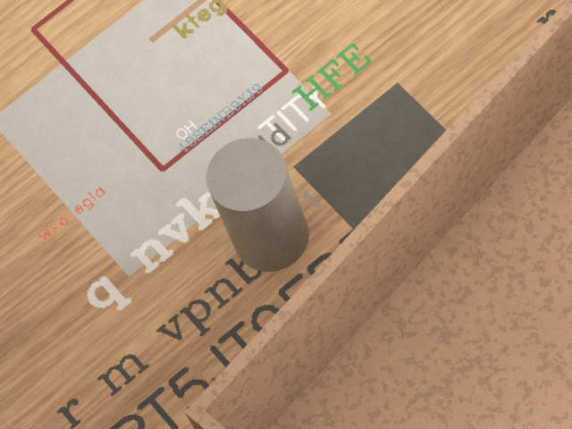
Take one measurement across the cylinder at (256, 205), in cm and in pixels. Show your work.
Real size ≈ 3.5 cm
Opposite edges: (223, 220), (294, 189)
Size in pixels = √((294 − 223)² + (220 − 189)²) = 77 px
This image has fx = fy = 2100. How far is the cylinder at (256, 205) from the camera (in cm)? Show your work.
Depth = focal length × real size / size in pixels = 2100 × 3.5 / 77 = 95.5 cm
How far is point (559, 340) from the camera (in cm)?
95.1
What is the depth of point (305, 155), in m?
1.019
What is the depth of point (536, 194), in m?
0.984
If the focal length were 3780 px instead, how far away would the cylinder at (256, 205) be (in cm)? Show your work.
Depth = focal length × real size / size in pixels = 3780 × 3.5 / 77 = 171.8 cm
